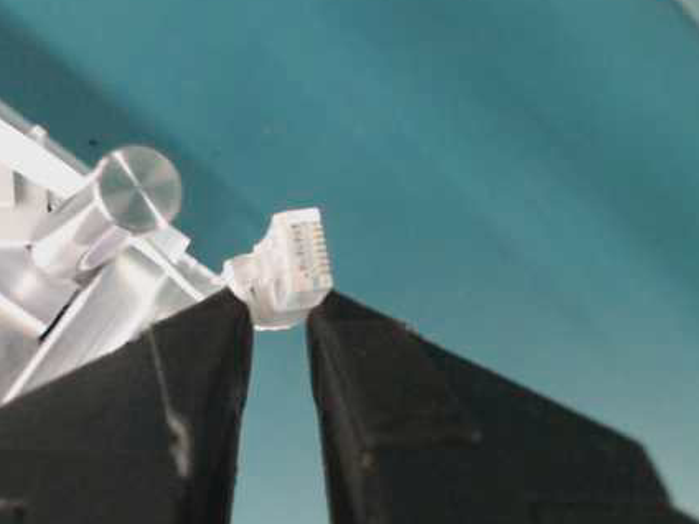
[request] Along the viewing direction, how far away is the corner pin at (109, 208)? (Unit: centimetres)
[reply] 13.9
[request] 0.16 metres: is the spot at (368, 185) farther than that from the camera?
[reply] yes
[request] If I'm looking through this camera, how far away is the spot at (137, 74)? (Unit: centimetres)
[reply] 22.5
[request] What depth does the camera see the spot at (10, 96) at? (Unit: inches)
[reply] 8.4
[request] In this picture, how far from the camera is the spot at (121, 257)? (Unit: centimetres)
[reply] 19.0
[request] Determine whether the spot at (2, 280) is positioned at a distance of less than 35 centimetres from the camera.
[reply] yes
